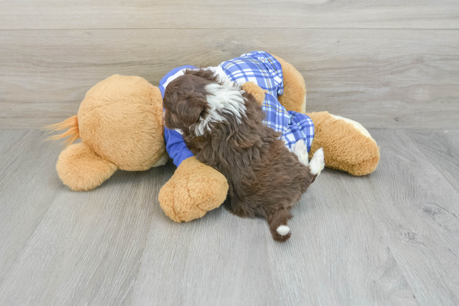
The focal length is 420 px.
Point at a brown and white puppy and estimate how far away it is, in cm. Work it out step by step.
Pixel: (240, 148)
Edges: (177, 78), (292, 207)
Apparent size = √((292 - 177)² + (207 - 78)²) = 173 px
Actual size ≈ 21.7 cm
Distance = focal length · actual size / apparent size = 420 · 21.7 / 173 = 52.7 cm
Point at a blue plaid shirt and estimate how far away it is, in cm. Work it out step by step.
Pixel: (271, 106)
Edges: (163, 96), (306, 115)
Apparent size = √((306 - 163)² + (115 - 96)²) = 144 px
Actual size ≈ 20.7 cm
Distance = focal length · actual size / apparent size = 420 · 20.7 / 144 = 60.4 cm
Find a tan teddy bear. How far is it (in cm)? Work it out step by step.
Pixel: (141, 143)
Edges: (50, 138), (375, 143)
Apparent size = √((375 - 50)² + (143 - 138)²) = 325 px
Actual size ≈ 45.9 cm
Distance = focal length · actual size / apparent size = 420 · 45.9 / 325 = 59.3 cm
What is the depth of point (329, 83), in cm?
73.6
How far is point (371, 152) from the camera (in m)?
0.626
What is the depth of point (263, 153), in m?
0.536
